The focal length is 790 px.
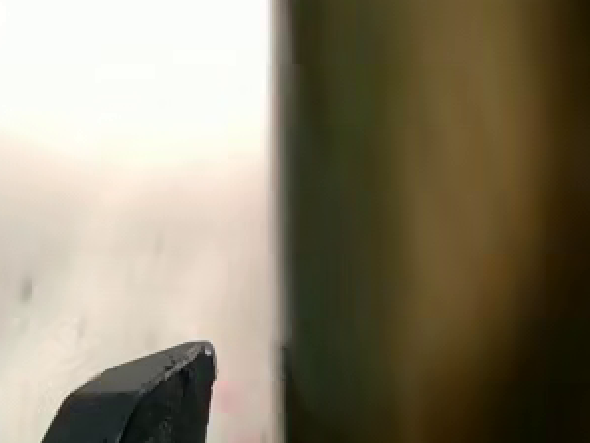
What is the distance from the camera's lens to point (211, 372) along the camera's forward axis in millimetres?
100

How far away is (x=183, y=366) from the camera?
3.47 inches

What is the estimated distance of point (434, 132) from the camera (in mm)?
67

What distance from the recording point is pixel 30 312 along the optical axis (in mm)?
251

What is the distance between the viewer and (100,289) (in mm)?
265
